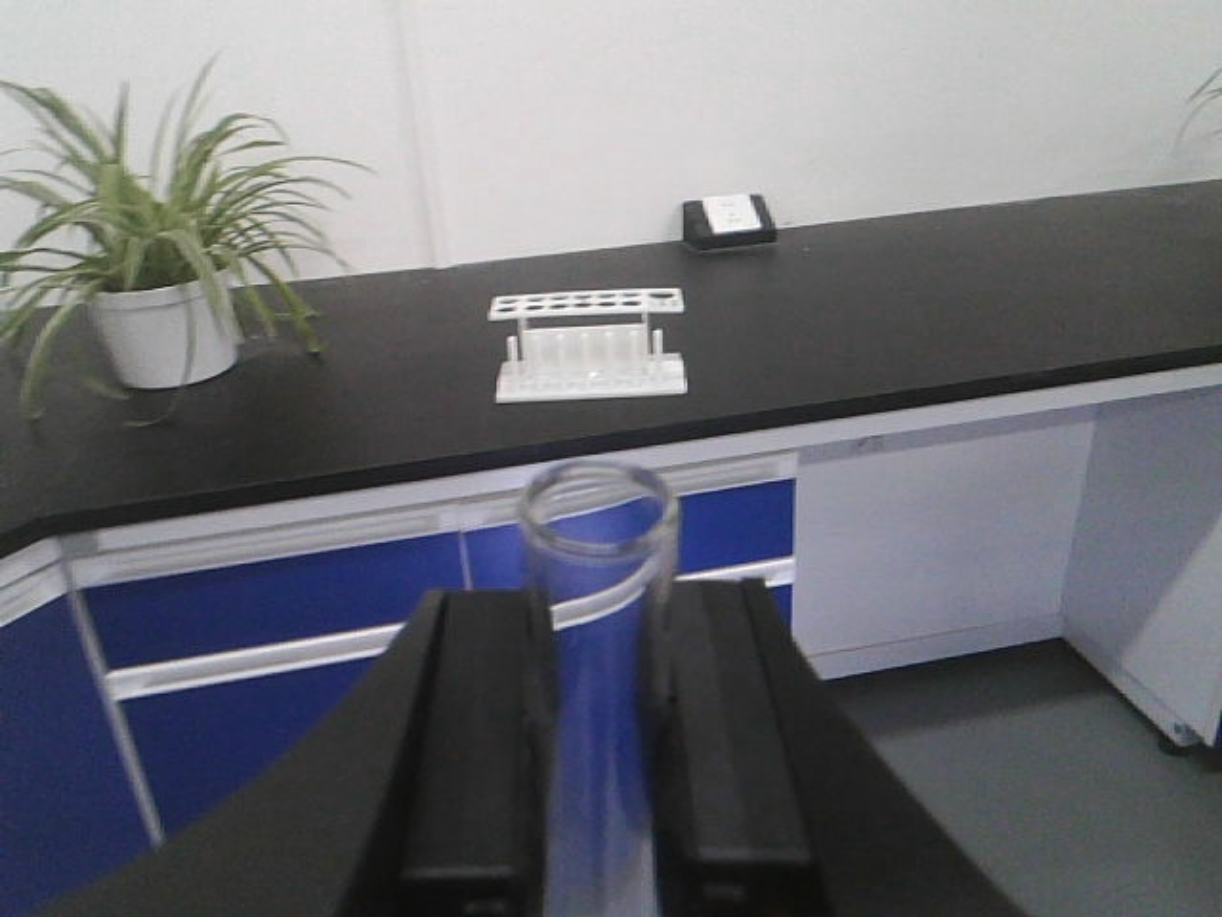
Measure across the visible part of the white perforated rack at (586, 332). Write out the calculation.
Real span ≈ 12.4 cm
Opposite edges: (585, 290), (590, 397)
Span in the image = sqrt((590 - 585)^2 + (397 - 290)^2) = 107 px
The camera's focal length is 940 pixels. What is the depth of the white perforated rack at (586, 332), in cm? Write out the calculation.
Depth = focal length * real span / span in the image = 940 * 12.4 / 107 = 108.9 cm
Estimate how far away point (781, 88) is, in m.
1.582
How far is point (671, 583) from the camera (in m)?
0.107
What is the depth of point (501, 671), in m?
0.094
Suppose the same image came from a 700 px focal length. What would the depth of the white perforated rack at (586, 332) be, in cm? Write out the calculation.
Depth = focal length * real span / span in the image = 700 * 12.4 / 107 = 81.1 cm
